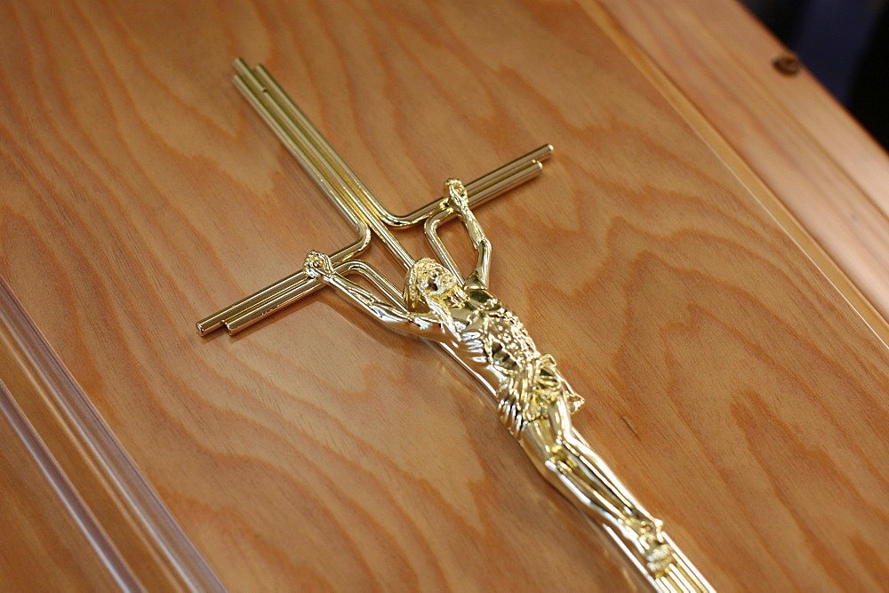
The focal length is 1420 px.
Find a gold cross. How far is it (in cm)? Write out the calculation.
Pixel: (340, 196)
Edges: (199, 322), (551, 148)
Size in the image = sqrt((551 - 199)**2 + (322 - 148)**2) = 393 px
True size ~ 17.0 cm
Distance from the camera = focal length * true size / size in the image = 1420 * 17.0 / 393 = 61.4 cm
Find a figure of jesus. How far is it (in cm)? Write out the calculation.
Pixel: (514, 381)
Edges: (322, 253), (695, 588)
Size in the image = sqrt((695 - 322)**2 + (588 - 253)**2) = 501 px
True size ~ 19.4 cm
Distance from the camera = focal length * true size / size in the image = 1420 * 19.4 / 501 = 55.0 cm
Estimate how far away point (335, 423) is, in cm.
55.6
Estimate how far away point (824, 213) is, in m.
0.617
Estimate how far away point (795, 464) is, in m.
0.546
